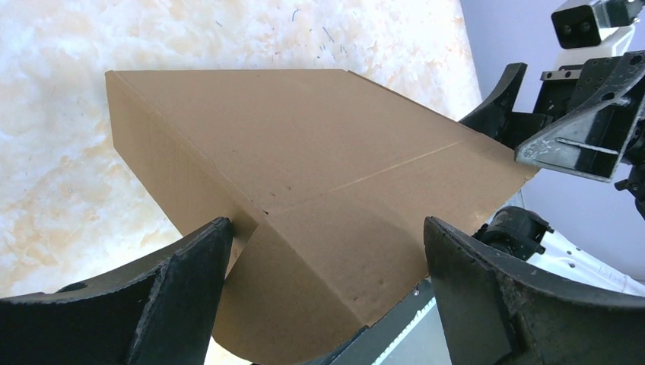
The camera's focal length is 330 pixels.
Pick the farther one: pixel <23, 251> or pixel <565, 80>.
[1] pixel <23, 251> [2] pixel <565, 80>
[2] pixel <565, 80>
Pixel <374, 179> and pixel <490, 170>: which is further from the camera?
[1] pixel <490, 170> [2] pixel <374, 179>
[1] pixel <490, 170>
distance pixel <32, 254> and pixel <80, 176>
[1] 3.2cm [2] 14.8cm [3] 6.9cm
[3] 6.9cm
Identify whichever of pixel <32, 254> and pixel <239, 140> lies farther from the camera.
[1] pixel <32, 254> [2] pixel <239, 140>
[1] pixel <32, 254>
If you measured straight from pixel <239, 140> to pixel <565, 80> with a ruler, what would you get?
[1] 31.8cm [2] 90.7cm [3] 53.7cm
[1] 31.8cm
